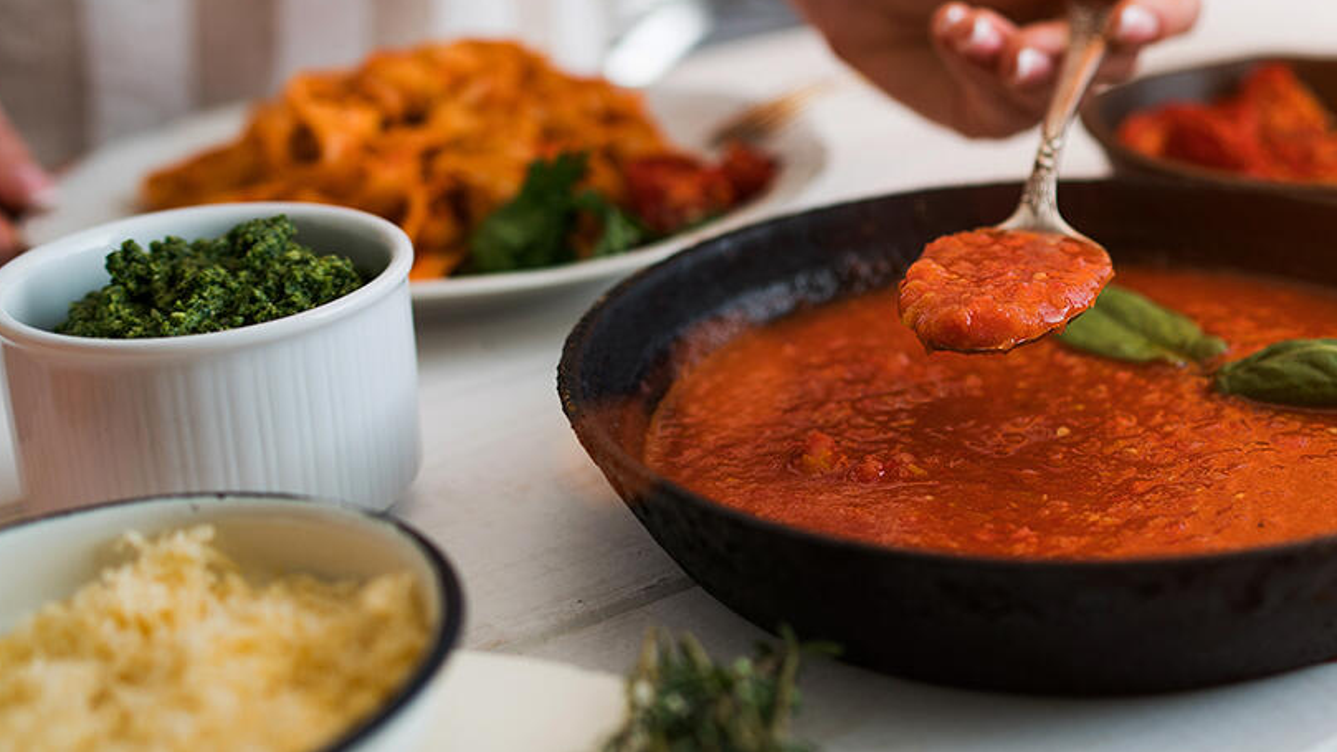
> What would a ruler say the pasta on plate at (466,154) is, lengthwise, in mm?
Roughly 199 millimeters
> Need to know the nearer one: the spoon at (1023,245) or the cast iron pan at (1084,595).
The cast iron pan
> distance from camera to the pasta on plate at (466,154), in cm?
Roughly 85.0 centimeters
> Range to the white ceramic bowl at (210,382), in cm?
Roughly 62.5 centimeters
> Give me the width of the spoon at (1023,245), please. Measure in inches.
Roughly 1.9 inches
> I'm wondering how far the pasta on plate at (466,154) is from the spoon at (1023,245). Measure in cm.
Roughly 21.1 centimeters
